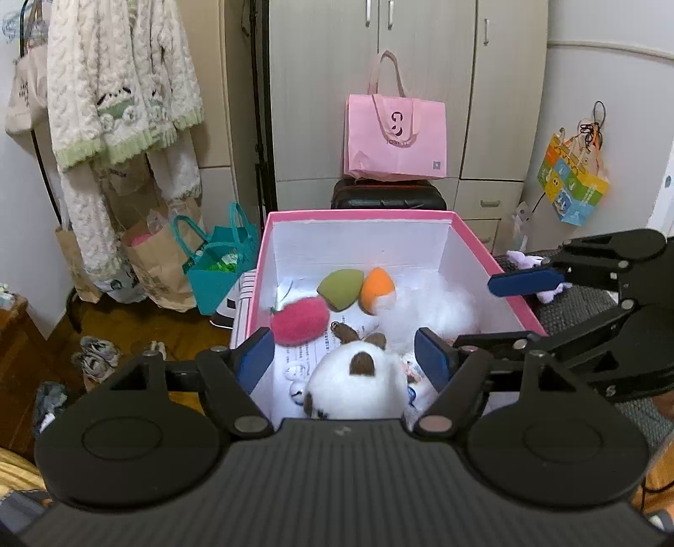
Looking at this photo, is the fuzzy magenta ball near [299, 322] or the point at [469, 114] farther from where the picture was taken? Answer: point at [469, 114]
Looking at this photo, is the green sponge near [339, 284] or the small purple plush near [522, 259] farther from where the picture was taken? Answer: small purple plush
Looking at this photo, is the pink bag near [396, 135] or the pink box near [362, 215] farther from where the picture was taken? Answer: pink bag
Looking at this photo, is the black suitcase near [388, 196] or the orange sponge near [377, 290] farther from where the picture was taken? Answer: black suitcase
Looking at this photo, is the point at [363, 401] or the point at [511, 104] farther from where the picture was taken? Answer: point at [511, 104]
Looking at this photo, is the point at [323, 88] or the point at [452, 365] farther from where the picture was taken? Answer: point at [323, 88]
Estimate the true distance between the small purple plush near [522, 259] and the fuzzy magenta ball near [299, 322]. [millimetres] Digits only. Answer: 320
